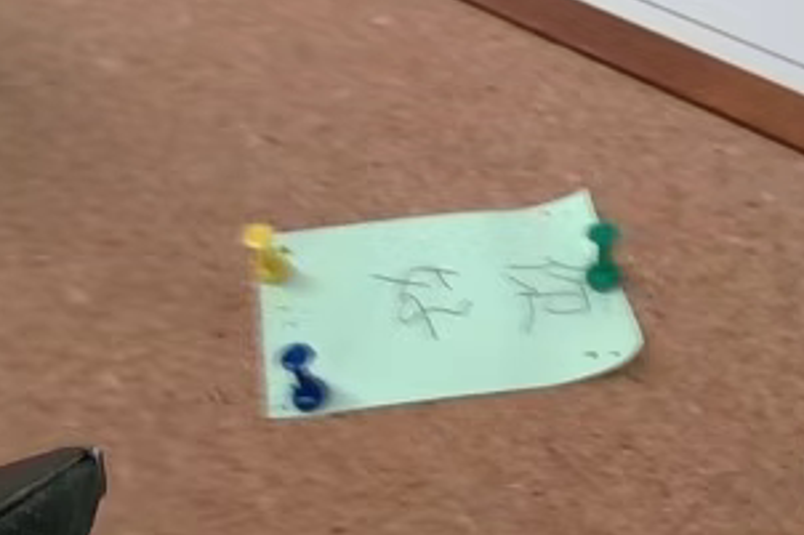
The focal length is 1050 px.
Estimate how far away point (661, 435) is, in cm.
19.4
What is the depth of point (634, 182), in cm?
23.8
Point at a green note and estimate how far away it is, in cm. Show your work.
Position in the image: (443, 310)
Endpoints: (256, 324), (624, 285)
Size in the image = sqrt((624 - 256)^2 + (324 - 285)^2) = 370 px
Real size: about 7.7 cm
Distance from the camera = focal length * real size / size in the image = 1050 * 7.7 / 370 = 21.9 cm
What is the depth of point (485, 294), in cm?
21.8
